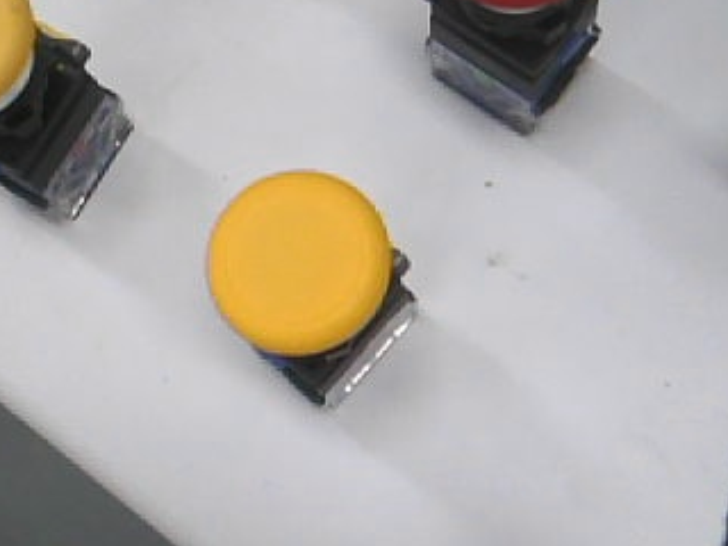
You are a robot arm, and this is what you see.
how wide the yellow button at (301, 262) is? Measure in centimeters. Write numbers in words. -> four centimetres
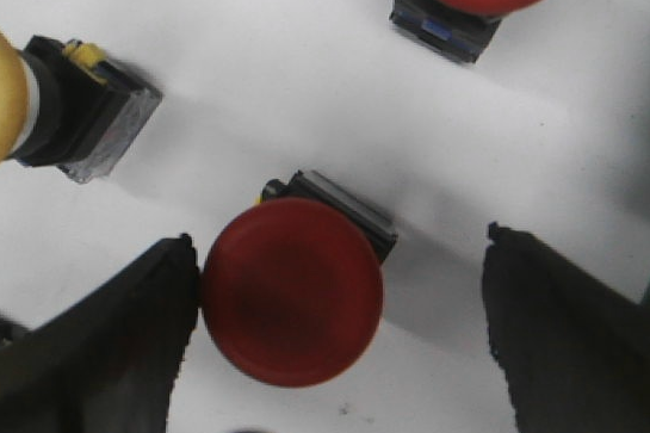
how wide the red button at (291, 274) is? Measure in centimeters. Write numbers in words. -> four centimetres
